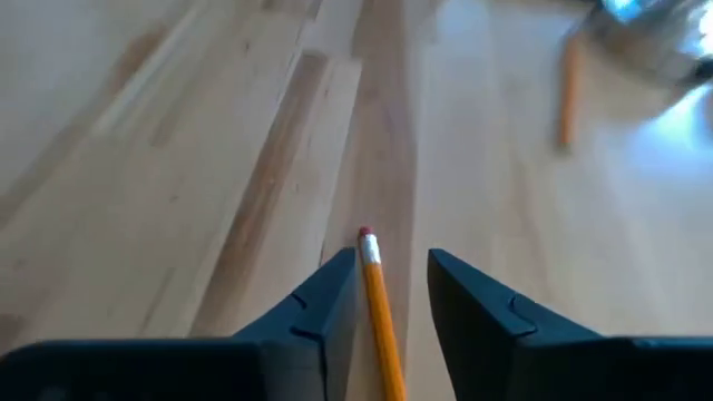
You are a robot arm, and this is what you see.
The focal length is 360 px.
> Am I, at my fingertips, closer than 8 cm to the pencil at <382, 312>? True or false?
true
